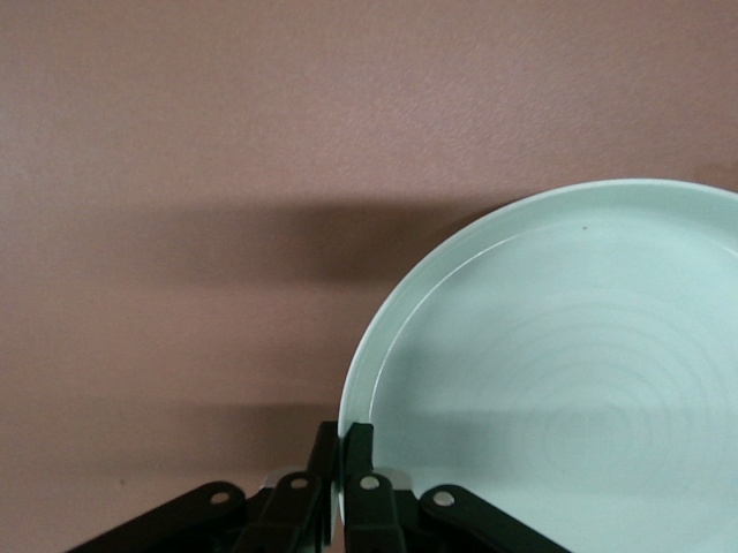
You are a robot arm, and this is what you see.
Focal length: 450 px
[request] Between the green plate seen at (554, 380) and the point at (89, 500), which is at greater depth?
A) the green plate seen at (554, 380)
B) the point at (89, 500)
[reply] B
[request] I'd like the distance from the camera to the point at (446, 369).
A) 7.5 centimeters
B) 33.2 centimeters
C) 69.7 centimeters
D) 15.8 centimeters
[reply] D
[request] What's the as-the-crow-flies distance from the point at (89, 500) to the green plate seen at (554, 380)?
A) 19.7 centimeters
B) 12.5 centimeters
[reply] A
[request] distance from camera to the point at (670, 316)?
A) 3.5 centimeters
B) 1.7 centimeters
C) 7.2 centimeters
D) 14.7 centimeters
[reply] D
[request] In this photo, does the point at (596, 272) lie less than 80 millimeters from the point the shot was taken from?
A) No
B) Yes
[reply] A
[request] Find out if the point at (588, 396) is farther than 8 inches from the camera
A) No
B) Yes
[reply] A
